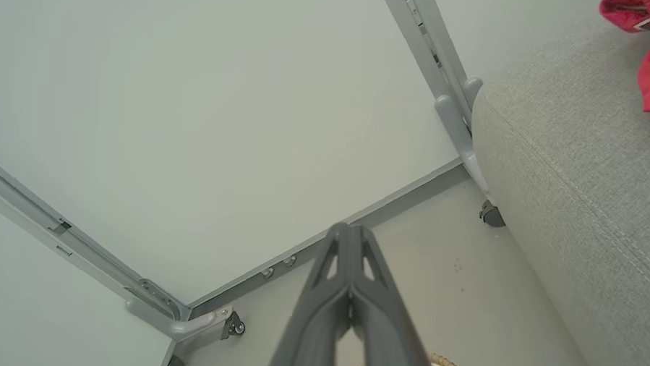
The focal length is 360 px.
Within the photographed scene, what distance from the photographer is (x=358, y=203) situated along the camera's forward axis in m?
0.91

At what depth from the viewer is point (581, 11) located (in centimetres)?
43.1

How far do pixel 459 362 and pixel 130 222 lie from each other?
2.802 ft

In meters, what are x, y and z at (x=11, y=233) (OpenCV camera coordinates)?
(-0.698, 0.112, 0.785)

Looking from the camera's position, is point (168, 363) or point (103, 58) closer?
point (103, 58)

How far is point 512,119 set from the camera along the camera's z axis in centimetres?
39.0

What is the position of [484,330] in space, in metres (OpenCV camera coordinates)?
(0.265, 0.245, 0.563)

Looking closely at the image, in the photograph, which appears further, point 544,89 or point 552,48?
point 552,48

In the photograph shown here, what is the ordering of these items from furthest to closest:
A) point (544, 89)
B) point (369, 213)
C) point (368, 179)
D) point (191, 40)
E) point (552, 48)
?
point (369, 213), point (368, 179), point (191, 40), point (552, 48), point (544, 89)

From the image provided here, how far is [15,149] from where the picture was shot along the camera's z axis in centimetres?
84.4

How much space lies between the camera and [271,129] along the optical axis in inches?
32.04

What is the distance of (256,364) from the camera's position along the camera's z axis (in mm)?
830

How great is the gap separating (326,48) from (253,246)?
0.55 m

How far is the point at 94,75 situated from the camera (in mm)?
761

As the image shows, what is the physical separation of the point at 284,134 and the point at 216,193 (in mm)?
238

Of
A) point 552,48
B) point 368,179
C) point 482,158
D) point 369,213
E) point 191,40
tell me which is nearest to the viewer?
point 552,48

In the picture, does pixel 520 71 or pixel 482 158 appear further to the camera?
pixel 482 158

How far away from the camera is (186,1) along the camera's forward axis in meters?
0.69

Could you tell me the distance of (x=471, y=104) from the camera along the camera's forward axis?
762 millimetres

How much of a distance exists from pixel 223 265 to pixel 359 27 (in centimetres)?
71.9

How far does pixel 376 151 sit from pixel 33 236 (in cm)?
82.1

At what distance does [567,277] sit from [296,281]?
31.12 inches

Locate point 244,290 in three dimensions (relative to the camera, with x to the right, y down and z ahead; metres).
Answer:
(-0.250, 0.337, 1.095)
